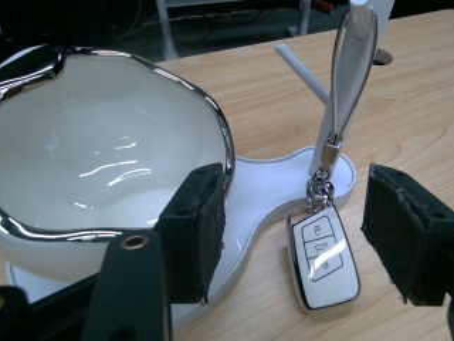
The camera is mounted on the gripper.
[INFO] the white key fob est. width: 3.8 centimetres
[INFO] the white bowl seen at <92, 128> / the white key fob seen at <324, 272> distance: 17.6 centimetres
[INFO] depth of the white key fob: 19.2 centimetres
